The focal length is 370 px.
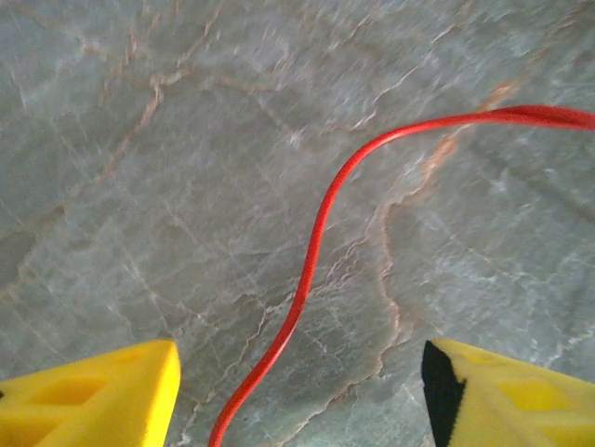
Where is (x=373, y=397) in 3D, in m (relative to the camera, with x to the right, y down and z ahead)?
(0.027, 0.059, 0.124)

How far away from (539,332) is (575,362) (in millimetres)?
16

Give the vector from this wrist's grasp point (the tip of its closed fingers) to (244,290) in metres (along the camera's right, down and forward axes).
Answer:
(-0.018, -0.012, 0.032)

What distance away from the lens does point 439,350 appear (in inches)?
3.23

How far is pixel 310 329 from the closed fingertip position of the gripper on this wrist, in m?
0.032

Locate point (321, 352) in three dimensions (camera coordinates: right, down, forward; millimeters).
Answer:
(10, 44, 125)

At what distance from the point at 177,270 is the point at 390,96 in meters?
0.100

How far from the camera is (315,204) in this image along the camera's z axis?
0.131m

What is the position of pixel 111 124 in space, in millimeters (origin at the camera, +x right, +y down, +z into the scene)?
(-65, -35, 129)

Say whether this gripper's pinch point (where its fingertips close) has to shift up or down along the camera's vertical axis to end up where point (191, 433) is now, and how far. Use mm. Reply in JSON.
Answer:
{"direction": "down", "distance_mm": 34}

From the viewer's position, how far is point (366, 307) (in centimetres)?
12.7

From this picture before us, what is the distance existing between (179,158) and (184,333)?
2.37 inches

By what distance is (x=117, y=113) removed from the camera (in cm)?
12.9

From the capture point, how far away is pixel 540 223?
0.136m

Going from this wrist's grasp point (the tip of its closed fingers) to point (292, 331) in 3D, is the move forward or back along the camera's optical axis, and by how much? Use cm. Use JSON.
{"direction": "forward", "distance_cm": 3.1}

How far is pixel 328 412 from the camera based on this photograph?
4.82 inches

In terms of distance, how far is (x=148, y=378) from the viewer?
0.081 meters

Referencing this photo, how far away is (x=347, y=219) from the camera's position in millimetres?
131

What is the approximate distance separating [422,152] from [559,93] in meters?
0.062

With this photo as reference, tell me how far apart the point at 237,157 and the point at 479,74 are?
3.91 inches

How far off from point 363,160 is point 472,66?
0.059 meters

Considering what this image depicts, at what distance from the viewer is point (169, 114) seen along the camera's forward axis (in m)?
0.131
